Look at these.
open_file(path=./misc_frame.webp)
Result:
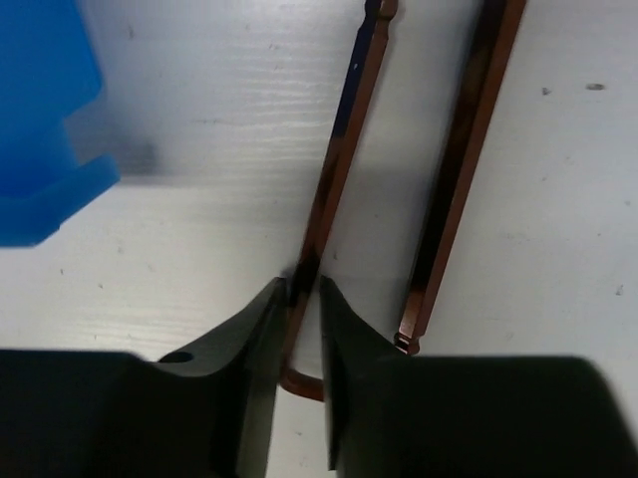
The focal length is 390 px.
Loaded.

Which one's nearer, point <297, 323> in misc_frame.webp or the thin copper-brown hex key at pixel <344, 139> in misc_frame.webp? Going with the thin copper-brown hex key at pixel <344, 139> in misc_frame.webp.
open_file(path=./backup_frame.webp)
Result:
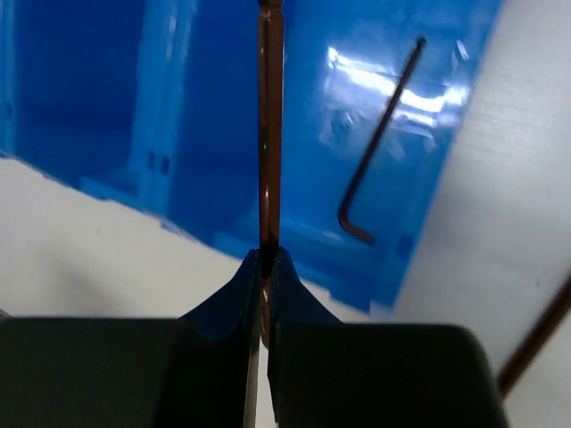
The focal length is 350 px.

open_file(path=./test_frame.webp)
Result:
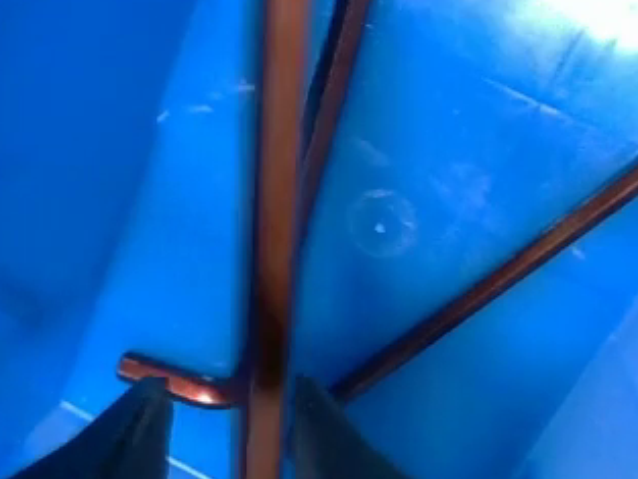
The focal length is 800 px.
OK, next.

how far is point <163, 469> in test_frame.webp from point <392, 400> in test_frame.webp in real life roughly 8.4 cm
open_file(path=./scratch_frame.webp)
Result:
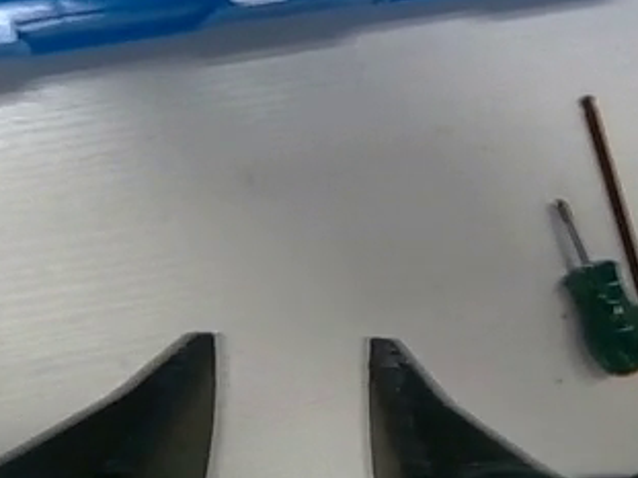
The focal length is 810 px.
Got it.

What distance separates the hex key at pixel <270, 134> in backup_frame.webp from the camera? The camera is 11.7 cm from the hex key at pixel <270, 134> in backup_frame.webp.
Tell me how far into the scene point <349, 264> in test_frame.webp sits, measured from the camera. Somewhere near 20.8 cm.
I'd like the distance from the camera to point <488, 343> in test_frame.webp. The camera is 20.7 cm from point <488, 343> in test_frame.webp.
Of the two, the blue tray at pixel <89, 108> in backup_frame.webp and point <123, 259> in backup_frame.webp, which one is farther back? point <123, 259> in backup_frame.webp
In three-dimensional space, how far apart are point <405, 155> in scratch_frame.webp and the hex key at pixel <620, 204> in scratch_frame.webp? Straight line: 13.2 cm.
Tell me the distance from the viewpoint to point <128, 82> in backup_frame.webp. That's 33.1 cm.
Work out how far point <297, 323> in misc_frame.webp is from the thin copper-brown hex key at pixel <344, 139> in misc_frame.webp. Around 7.9 cm.
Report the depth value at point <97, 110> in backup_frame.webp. It's about 31.1 cm away.
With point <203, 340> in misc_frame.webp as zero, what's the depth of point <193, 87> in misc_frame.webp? Point <193, 87> in misc_frame.webp is 2.6 cm farther back.
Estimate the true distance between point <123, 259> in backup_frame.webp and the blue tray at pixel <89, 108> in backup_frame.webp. ~16.9 cm
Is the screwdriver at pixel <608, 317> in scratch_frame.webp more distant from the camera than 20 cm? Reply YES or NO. YES
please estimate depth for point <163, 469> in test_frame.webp The camera is 14.7 cm from point <163, 469> in test_frame.webp.
